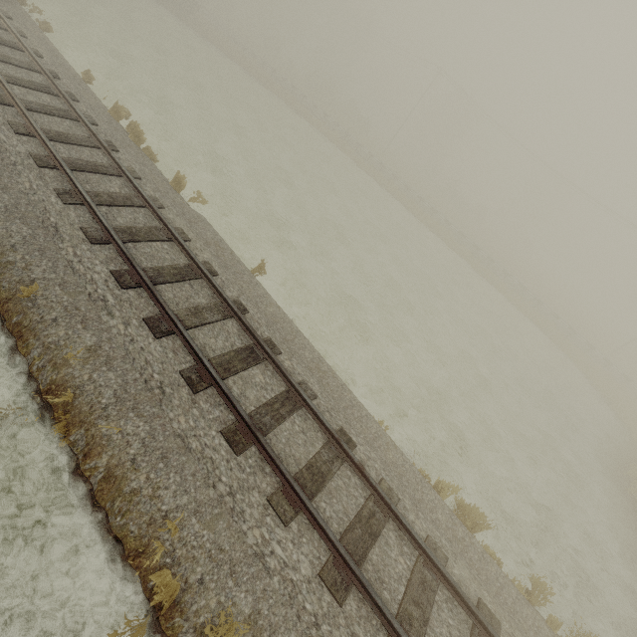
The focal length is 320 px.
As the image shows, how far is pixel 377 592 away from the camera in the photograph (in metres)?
5.43

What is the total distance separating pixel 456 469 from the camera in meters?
10.4

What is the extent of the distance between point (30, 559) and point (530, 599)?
9.67 metres

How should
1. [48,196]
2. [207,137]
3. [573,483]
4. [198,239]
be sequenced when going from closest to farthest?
[48,196], [198,239], [573,483], [207,137]

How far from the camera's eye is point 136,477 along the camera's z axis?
491 cm

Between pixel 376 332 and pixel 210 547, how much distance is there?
10.3 m

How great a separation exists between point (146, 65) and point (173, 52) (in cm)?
719

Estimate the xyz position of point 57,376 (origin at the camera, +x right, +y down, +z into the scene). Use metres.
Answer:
(-4.40, 0.98, 5.37)

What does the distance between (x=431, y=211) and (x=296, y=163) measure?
1944cm

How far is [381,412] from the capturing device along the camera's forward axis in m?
10.4

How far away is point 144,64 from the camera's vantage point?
68.6 ft

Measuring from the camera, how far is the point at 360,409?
8453 mm

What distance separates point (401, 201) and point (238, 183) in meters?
21.5

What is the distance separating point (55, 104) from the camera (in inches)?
395

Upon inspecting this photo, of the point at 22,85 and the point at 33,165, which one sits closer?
the point at 33,165

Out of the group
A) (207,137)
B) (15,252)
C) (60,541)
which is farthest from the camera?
(207,137)

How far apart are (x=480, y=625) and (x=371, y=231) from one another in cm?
2052

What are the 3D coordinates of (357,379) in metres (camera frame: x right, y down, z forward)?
(1.35, 2.10, 10.93)

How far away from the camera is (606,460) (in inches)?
657

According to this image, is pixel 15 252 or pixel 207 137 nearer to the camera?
pixel 15 252

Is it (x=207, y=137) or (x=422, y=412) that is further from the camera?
(x=207, y=137)
